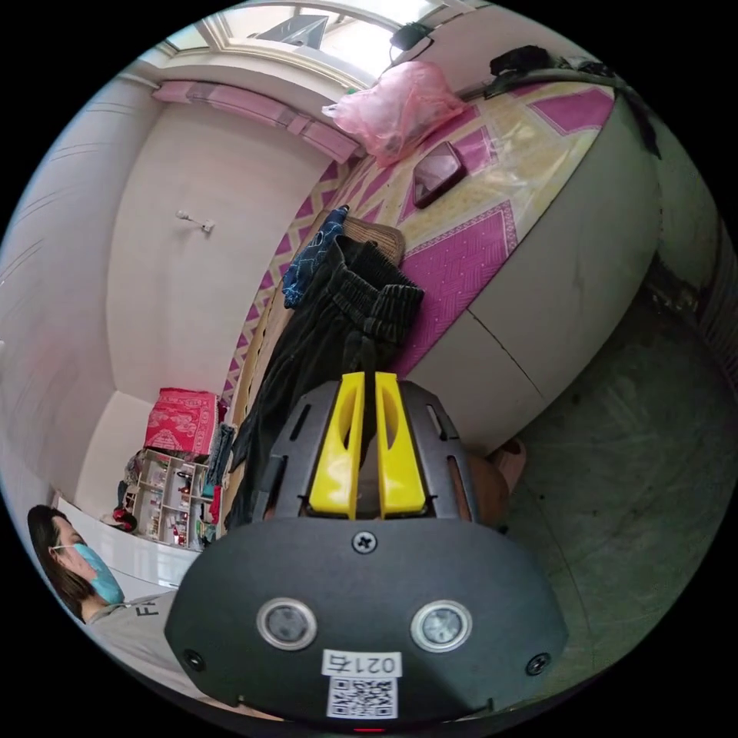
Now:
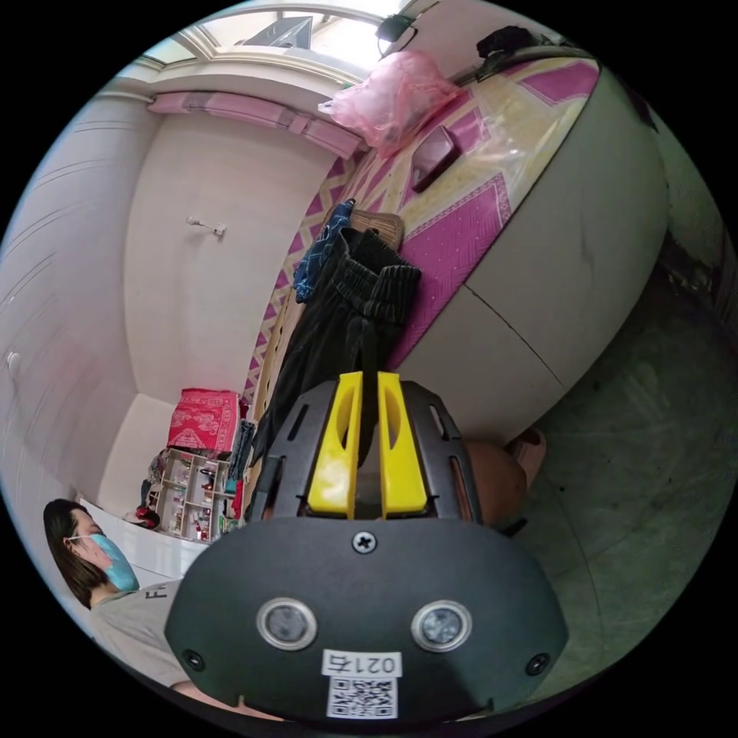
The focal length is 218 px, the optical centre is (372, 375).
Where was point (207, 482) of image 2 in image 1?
[184, 485]
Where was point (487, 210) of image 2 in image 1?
[493, 237]
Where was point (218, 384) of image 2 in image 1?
[197, 385]
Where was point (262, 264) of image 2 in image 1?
[248, 263]
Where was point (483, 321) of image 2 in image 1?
[479, 343]
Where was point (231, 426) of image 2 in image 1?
[208, 428]
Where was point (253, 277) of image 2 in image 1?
[237, 277]
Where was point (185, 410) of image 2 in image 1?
[163, 409]
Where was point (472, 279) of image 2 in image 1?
[475, 304]
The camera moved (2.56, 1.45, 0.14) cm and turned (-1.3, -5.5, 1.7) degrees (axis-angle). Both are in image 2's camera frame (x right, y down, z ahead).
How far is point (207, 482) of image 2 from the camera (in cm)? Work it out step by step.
In image 1: (184, 485)
Lens distortion: too large to triangulate
Estimated depth ≈ 254.6 cm
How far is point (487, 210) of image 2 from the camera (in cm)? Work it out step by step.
In image 1: (493, 237)
Lens distortion: too large to triangulate
Estimated depth ≈ 17.5 cm
